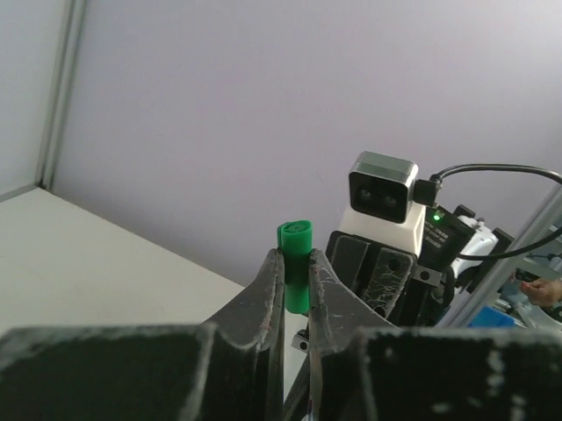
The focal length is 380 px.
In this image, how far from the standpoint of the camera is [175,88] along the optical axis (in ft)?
2.628

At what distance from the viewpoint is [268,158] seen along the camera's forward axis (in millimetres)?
815

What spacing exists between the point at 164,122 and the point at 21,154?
0.312 metres

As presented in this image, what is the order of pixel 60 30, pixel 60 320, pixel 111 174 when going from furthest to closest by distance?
pixel 111 174 > pixel 60 30 > pixel 60 320

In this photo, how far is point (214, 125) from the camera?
81.3 centimetres

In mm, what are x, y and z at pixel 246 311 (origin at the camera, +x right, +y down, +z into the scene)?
(-8, 23, 85)

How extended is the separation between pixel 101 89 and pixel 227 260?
470 millimetres

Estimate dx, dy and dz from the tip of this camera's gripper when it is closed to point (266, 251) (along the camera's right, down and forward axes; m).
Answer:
(-0.040, 0.078, 0.744)

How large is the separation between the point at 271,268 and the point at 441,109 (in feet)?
2.308

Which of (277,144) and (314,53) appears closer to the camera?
(314,53)

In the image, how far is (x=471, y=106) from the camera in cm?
69.9

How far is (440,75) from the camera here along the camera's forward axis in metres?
0.691

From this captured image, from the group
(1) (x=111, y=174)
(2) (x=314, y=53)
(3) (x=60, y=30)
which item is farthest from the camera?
(1) (x=111, y=174)

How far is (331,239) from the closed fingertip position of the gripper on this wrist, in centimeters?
11.6

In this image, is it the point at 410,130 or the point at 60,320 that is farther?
the point at 410,130

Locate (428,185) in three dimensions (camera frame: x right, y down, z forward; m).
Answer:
(0.095, -0.016, 0.239)

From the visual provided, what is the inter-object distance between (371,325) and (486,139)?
75.8 centimetres

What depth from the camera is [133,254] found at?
32.02 inches

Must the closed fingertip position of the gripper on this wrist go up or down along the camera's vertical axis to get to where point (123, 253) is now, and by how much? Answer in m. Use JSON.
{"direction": "down", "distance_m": 0.071}

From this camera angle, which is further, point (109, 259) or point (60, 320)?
point (109, 259)

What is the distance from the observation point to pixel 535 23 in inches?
24.85

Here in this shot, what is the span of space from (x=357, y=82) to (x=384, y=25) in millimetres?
108

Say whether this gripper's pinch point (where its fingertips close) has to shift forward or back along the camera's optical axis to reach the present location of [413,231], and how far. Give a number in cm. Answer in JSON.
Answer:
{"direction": "forward", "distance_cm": 10.1}

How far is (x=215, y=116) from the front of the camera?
2.641ft

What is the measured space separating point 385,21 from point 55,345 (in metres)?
0.768

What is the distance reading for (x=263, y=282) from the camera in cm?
10.7

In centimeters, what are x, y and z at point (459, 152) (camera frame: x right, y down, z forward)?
(35.7, -11.7, 73.2)
